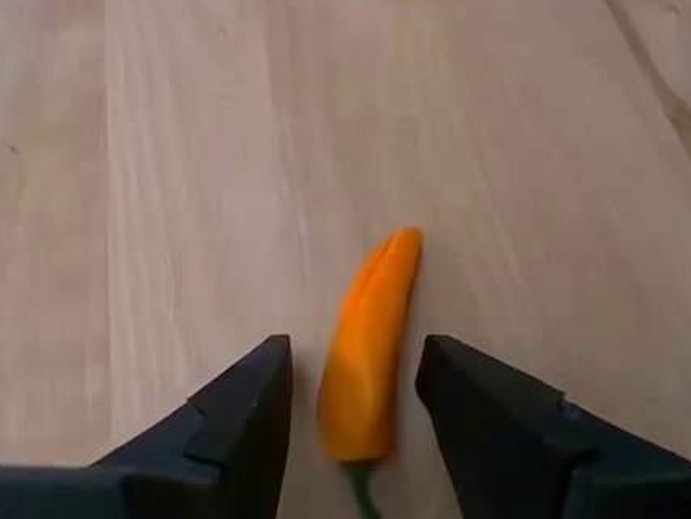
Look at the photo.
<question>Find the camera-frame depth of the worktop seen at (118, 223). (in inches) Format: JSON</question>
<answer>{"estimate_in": 4.6}</answer>
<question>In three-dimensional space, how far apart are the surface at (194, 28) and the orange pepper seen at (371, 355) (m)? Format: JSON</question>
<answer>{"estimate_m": 0.099}</answer>
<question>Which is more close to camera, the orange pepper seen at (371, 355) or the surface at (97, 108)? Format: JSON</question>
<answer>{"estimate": "orange pepper seen at (371, 355)"}</answer>
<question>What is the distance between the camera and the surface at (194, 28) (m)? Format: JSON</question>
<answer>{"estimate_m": 0.137}</answer>
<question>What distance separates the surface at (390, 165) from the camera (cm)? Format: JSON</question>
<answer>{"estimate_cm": 11.9}</answer>
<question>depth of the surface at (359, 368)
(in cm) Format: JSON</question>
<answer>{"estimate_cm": 9.6}</answer>
